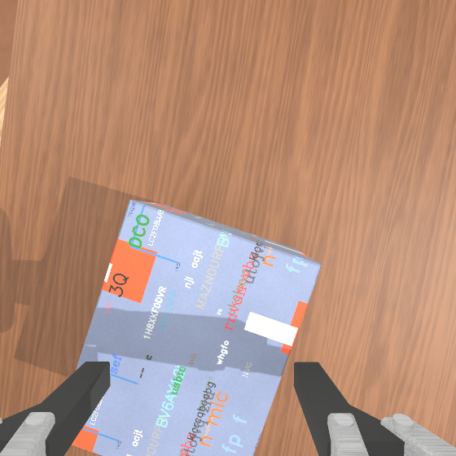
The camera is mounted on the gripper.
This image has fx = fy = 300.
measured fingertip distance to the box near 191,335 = 0.6 inches
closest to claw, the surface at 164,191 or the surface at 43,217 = the surface at 164,191
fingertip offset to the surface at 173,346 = left by 0.5 inches, up by 0.3 inches and forward by 0.3 inches
